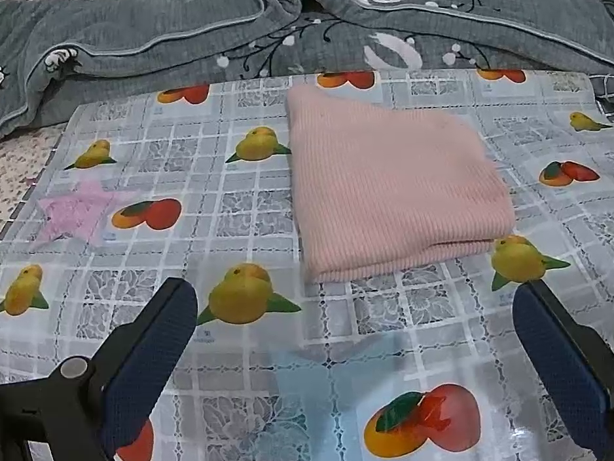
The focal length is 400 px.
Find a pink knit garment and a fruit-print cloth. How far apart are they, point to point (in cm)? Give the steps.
Pink knit garment: at (392, 189), depth ~ 35.6 cm
Fruit-print cloth: at (254, 456), depth ~ 22.6 cm
Difference in the image plane ~ 21.1 cm
Depth difference = 35.6 - 22.6 = 13.0 cm
Total distance = sqrt(difference in the image plane**2 + depth difference**2) = sqrt(21.1**2 + 13.0**2) = 24.8 cm
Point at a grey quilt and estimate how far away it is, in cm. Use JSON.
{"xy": [101, 56], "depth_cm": 54.4}
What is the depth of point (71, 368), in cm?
6.2
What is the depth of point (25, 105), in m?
0.523
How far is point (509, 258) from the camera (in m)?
0.341
